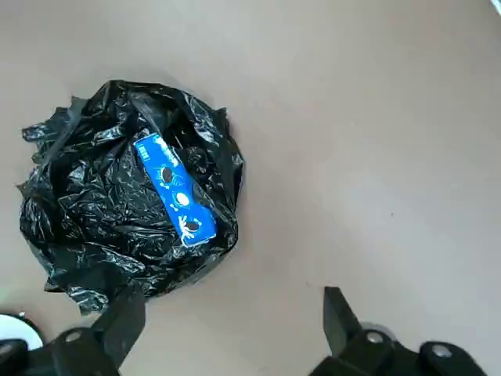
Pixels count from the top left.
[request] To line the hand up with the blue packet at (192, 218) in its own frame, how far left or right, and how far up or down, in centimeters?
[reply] 8.6cm left / 2.7cm down
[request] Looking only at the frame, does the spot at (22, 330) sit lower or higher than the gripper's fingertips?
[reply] lower
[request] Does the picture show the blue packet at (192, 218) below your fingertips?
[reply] no
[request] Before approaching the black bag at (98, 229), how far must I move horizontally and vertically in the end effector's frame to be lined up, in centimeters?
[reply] 26.2cm left / 5.8cm down
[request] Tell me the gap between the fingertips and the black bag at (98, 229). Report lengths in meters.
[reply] 0.444m
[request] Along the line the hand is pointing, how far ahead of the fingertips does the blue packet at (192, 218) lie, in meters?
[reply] 0.298m
